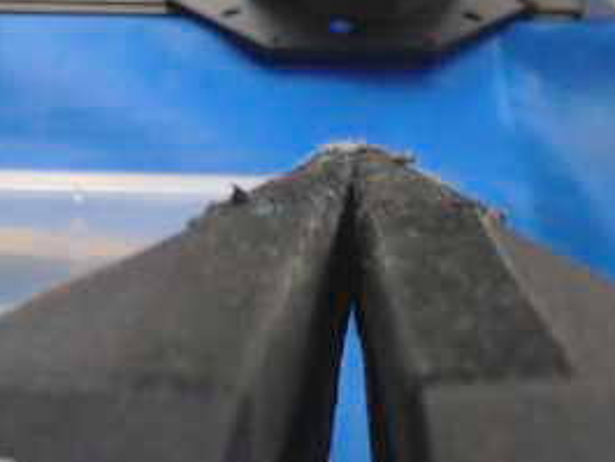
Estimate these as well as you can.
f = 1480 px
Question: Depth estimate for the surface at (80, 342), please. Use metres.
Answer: 0.102 m

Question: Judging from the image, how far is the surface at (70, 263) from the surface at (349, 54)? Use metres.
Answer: 0.256 m

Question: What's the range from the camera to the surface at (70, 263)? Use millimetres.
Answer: 509 mm

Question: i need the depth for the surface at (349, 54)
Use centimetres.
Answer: 72.3 cm

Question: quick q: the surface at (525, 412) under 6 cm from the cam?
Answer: nope

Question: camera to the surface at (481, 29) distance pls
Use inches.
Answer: 29.3 in

